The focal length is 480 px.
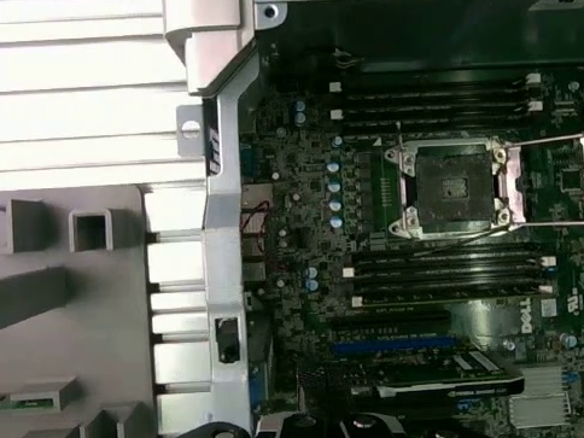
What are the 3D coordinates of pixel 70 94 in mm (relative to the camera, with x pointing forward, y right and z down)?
(378, -177, -99)

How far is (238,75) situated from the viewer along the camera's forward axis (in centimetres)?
22.5

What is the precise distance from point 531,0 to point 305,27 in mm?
111

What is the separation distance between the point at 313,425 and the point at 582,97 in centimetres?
36.3

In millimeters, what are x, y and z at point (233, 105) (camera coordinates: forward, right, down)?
(225, -28, -54)

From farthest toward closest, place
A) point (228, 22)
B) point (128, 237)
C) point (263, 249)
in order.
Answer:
point (128, 237), point (263, 249), point (228, 22)

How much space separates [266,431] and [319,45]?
0.234 m

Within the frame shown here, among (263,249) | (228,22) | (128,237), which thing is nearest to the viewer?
(228,22)

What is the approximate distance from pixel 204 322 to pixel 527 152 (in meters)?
0.283

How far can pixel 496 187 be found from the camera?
1.171 feet

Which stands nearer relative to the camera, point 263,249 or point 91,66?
point 263,249

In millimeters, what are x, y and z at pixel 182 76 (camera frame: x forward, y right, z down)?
(379, -87, -114)

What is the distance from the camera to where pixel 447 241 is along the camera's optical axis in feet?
1.182

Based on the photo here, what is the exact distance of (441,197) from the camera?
359mm

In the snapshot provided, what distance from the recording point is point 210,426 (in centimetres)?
10.9

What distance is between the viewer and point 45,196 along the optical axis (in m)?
0.375

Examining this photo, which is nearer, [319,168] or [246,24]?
[246,24]

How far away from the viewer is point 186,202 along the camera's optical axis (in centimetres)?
37.9

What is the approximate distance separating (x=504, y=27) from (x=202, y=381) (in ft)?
1.067

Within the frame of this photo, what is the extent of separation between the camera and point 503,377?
0.964 ft

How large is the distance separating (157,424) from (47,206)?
19.0 centimetres

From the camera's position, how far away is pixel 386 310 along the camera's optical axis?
0.360 meters

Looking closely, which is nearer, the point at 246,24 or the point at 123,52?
the point at 246,24
